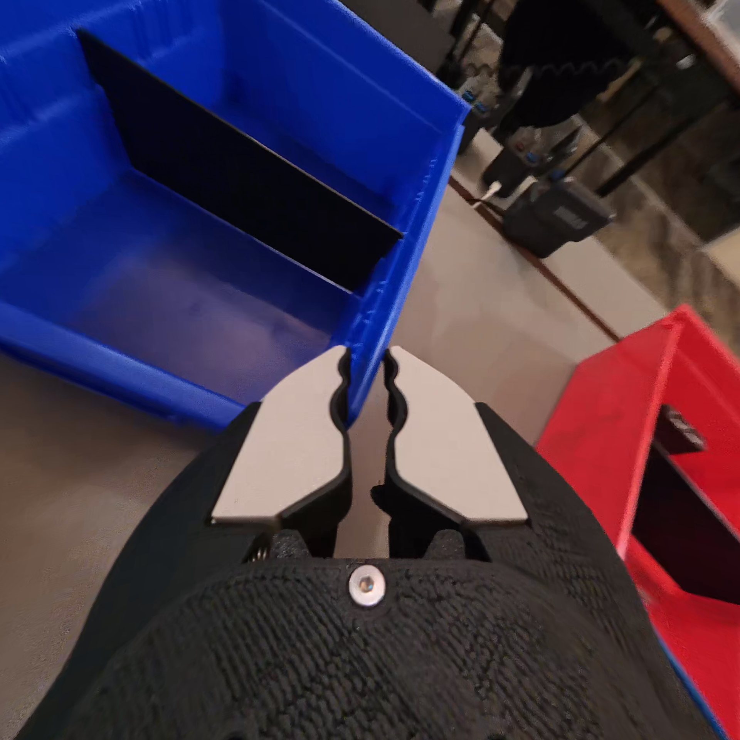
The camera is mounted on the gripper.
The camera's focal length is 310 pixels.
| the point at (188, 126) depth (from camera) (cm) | 17.5 |
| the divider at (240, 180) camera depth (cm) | 19.6 |
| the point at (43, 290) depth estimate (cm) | 17.6 |
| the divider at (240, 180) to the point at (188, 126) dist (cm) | 3.4 |
